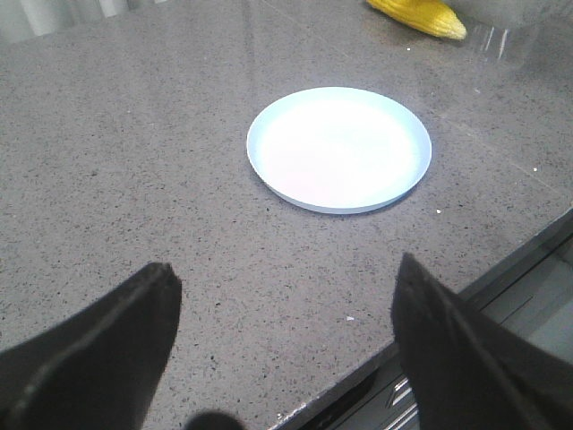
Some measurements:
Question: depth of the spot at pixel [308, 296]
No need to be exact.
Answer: About 34 centimeters from the camera.

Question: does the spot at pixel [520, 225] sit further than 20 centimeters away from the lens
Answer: yes

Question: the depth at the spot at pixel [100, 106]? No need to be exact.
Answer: Looks like 52 centimeters.

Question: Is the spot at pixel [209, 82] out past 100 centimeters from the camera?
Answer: no

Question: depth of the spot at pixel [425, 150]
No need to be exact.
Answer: It's about 43 centimeters away.

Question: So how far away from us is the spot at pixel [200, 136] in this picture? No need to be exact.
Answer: Looks like 48 centimeters.

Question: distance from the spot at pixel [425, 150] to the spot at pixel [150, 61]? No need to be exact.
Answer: 38 centimeters

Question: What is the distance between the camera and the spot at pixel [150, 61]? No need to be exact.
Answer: 59 centimeters, roughly.

